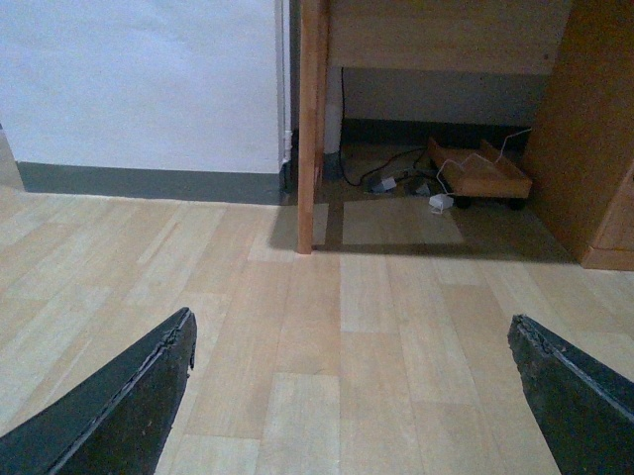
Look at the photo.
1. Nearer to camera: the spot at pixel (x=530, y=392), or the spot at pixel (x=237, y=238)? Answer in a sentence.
It looks like the spot at pixel (x=530, y=392) is nearer.
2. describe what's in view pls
A gripper's two black fingers frame a light wood-look floor, with a white wall, wooden furniture and some cables on the floor at the back.
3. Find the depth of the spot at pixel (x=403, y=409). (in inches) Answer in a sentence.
The spot at pixel (x=403, y=409) sits about 26.2 in away.
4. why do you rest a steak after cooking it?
Resting lets the juices settle back through the meat so fewer run out when you cut it.
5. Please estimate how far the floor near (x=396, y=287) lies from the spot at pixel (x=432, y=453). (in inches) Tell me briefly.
approx 16.5 in
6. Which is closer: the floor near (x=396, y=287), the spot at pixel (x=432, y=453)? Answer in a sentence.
I'd say the spot at pixel (x=432, y=453).
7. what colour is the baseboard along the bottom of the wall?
Dark grey
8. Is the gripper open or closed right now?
The gripper is open, with its two fingers wide apart.
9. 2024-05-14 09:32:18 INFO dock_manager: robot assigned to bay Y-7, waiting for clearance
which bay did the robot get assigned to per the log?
Bay Y-7
